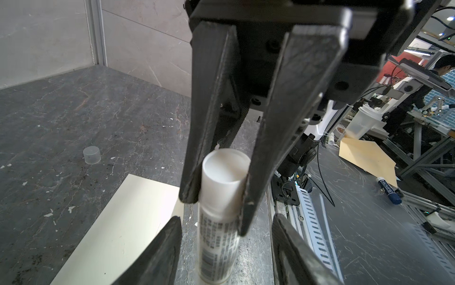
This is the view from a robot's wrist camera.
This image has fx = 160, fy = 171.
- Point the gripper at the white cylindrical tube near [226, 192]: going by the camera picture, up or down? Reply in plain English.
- In the gripper's camera frame, the direction toward the white cylindrical tube near [226, 192] is up.
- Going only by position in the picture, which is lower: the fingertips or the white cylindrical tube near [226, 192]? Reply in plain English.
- In the picture, the fingertips appear lower than the white cylindrical tube near [226, 192].
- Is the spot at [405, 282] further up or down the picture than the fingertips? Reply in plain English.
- The spot at [405, 282] is further down in the picture.
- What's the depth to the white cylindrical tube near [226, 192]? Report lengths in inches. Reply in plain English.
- From the look of it, the white cylindrical tube near [226, 192] is 2.5 inches from the camera.
